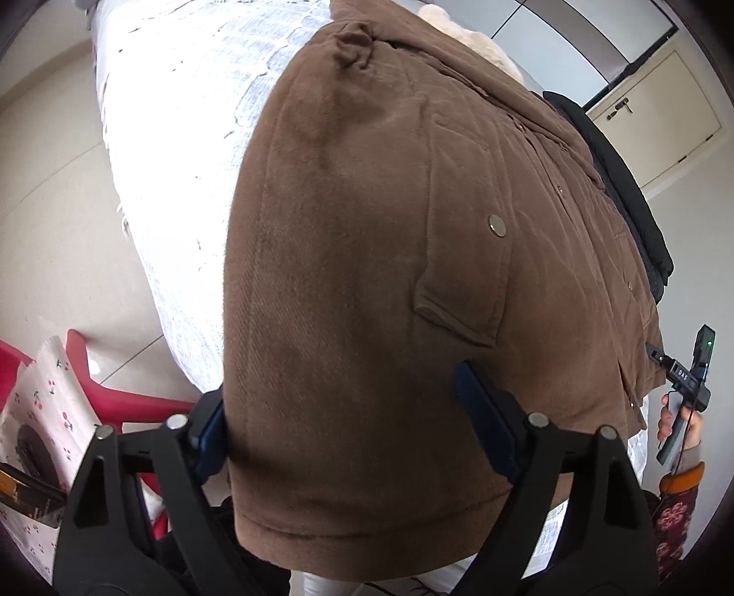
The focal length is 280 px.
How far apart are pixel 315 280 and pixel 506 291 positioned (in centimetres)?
10.5

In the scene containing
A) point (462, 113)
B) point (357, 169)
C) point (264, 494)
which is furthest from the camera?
point (462, 113)

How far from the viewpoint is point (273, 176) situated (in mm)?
97

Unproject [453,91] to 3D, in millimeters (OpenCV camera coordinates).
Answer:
(89, -189, 201)

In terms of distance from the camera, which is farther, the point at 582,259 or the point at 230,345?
the point at 582,259

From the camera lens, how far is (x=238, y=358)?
0.082 meters

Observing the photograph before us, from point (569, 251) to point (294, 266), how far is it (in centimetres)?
22.1

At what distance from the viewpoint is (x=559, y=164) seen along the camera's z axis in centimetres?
25.1

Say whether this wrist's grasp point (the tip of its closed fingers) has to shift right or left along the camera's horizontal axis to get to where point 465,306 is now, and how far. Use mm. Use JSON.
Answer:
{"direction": "right", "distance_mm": 50}

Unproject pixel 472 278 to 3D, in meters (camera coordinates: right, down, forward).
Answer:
(0.056, -0.008, 0.130)

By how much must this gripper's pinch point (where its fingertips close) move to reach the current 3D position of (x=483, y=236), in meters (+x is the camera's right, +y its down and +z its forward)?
(0.069, -0.067, 0.011)

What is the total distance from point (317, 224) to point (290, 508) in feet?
0.358

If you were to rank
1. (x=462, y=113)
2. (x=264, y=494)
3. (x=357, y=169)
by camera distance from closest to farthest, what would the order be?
1. (x=264, y=494)
2. (x=357, y=169)
3. (x=462, y=113)

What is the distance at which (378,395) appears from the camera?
0.317ft

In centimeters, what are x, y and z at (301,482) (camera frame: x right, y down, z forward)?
(-2.0, 6.7, 8.4)

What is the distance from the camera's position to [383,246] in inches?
4.47

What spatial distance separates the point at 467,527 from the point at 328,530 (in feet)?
0.240

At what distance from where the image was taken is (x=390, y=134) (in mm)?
138

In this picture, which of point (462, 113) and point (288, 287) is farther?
point (462, 113)

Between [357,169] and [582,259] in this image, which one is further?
[582,259]

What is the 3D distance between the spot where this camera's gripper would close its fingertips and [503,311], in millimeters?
81

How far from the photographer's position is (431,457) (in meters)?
0.103

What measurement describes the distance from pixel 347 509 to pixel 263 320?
8.0cm

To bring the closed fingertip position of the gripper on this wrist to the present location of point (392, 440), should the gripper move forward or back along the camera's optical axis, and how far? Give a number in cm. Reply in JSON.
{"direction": "back", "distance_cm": 3.4}

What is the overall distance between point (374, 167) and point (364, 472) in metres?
0.132

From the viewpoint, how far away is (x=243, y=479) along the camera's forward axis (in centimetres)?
7.9

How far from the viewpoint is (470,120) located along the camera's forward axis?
186 millimetres
